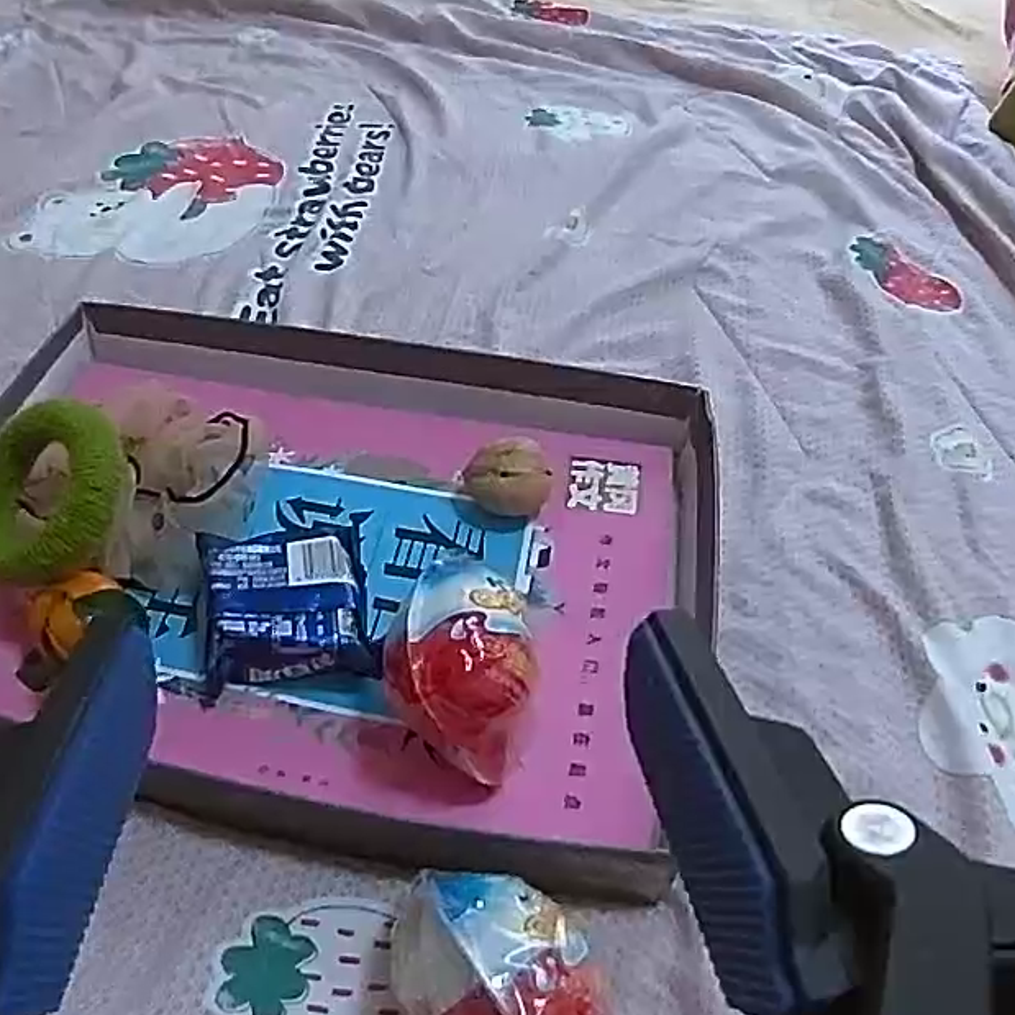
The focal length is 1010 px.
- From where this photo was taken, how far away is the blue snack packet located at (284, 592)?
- Roughly 0.346 meters from the viewpoint.
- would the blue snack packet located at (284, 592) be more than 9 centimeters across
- no
